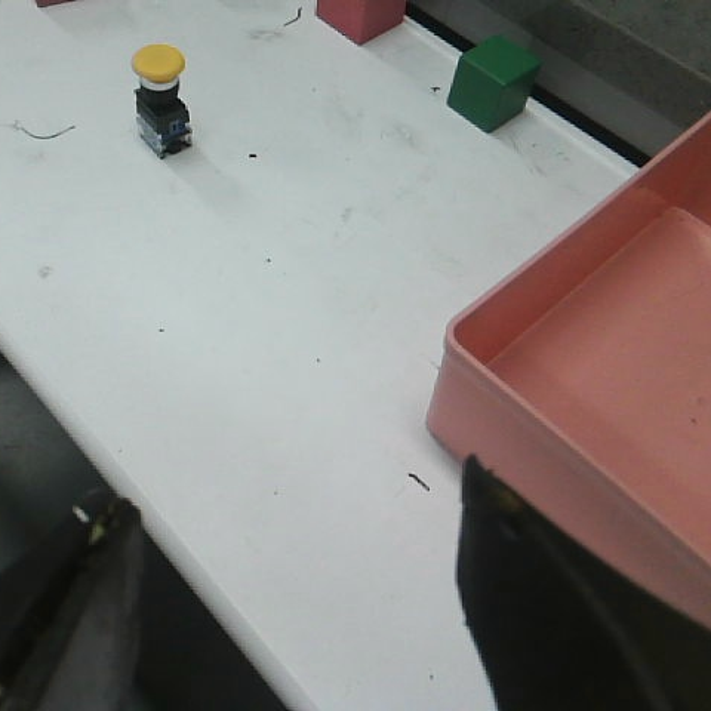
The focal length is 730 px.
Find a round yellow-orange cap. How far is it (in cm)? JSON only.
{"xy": [156, 62], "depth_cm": 51.7}
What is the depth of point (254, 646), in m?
0.385
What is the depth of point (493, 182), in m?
0.582
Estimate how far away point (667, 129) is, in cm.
56.2
